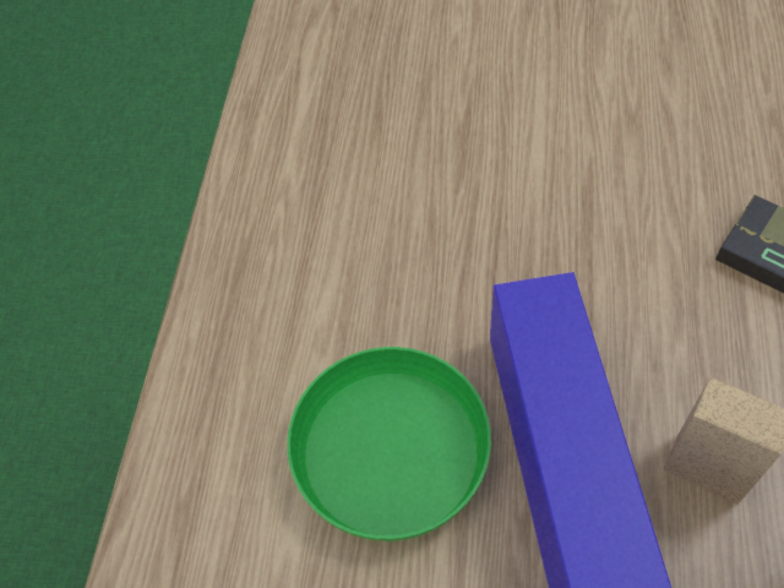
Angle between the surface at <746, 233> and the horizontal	0°
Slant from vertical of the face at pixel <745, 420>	90°
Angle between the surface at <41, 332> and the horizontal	0°
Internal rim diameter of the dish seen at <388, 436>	9.4 cm
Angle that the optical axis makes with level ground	58°
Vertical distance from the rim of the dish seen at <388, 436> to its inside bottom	1.7 cm
